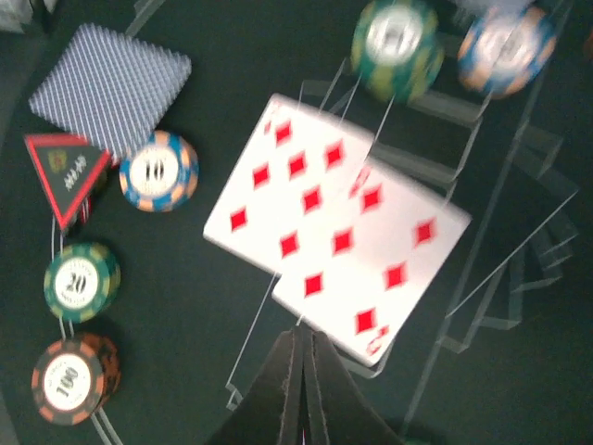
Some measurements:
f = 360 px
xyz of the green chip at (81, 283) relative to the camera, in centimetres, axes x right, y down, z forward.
-11.3, 3.2, 19.2
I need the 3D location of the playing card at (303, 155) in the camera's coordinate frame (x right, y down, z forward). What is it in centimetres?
0.6, -3.7, 19.4
